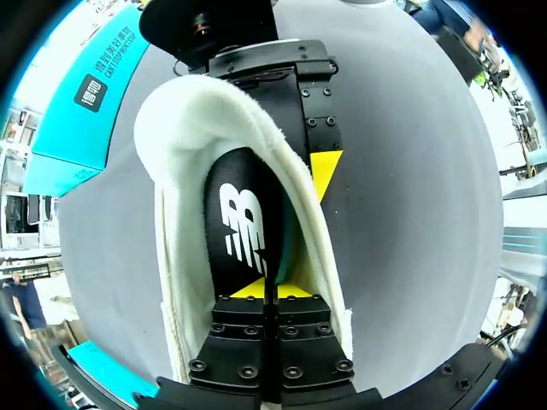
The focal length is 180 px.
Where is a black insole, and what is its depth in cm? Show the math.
Pixel: (244, 191)
Edge pixels: (205, 223), (282, 221)
Apparent span = √((282 − 205)² + (223 − 221)²) = 77 px
Real span ≈ 4.7 cm
Depth = focal length × real span / apparent span = 180 × 4.7 / 77 = 11.0 cm
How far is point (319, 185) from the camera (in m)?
0.108
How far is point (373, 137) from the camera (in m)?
0.141
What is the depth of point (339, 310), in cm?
7.3
